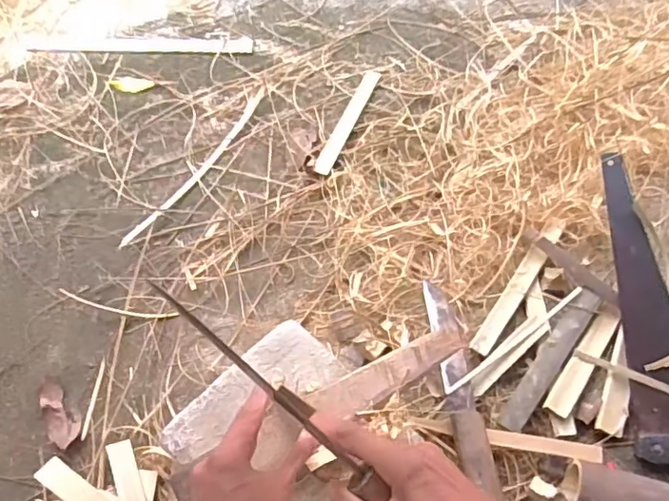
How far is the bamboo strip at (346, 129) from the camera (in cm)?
87.3
